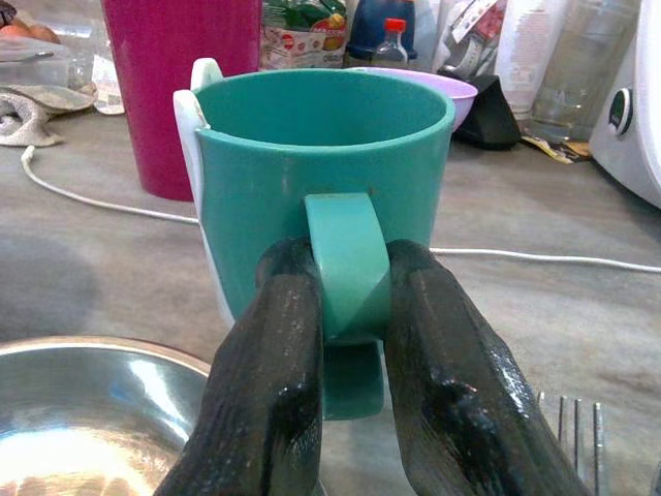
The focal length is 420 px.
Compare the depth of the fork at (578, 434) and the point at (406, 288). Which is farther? It's the fork at (578, 434).
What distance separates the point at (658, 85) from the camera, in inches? Depth: 11.0 inches.
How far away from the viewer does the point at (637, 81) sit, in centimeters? The depth is 29.2 centimeters.
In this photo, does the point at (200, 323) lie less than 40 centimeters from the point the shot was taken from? yep
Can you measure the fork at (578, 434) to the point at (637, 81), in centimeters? Around 26.5 centimeters, point to point.
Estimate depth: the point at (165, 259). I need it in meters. The depth is 0.230 meters.
